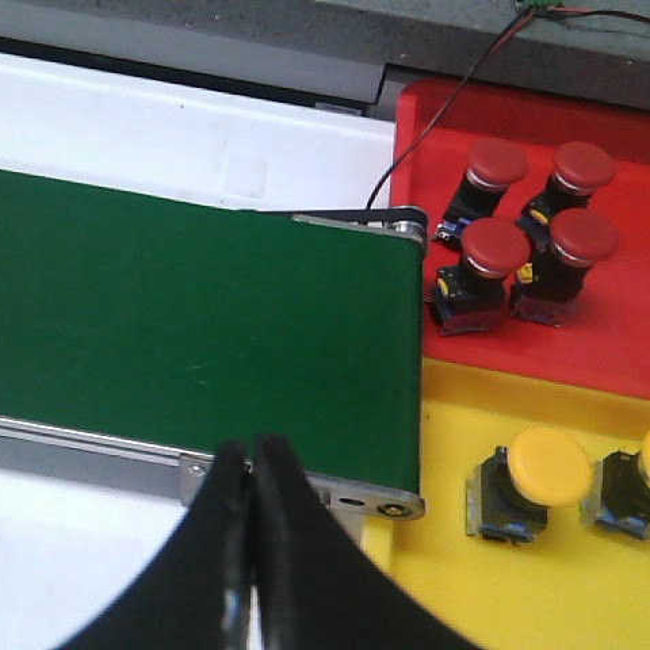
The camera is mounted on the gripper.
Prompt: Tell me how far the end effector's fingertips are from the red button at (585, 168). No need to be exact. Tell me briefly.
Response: Close to 38 cm.

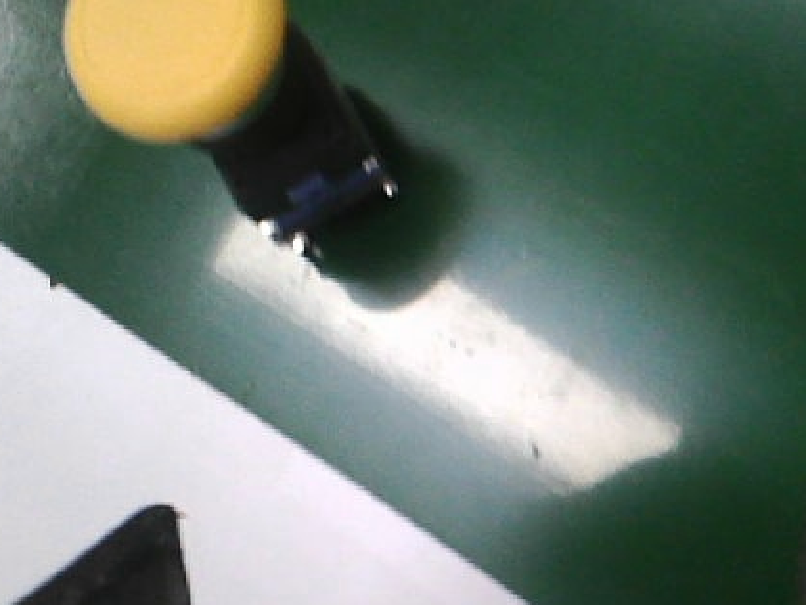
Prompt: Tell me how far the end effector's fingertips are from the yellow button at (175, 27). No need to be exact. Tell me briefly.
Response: Close to 9 cm.

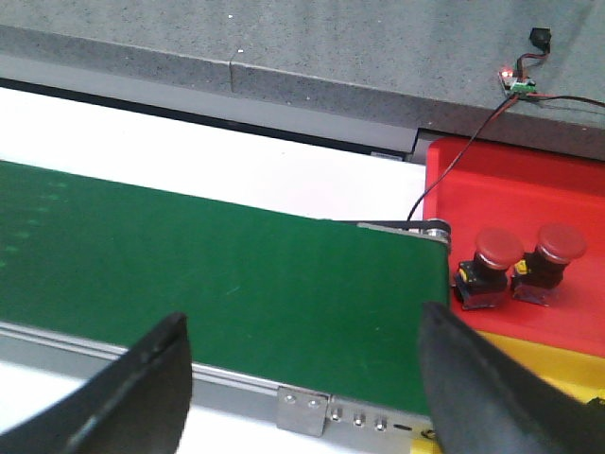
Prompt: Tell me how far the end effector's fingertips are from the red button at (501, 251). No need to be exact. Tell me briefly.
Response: Close to 31 cm.

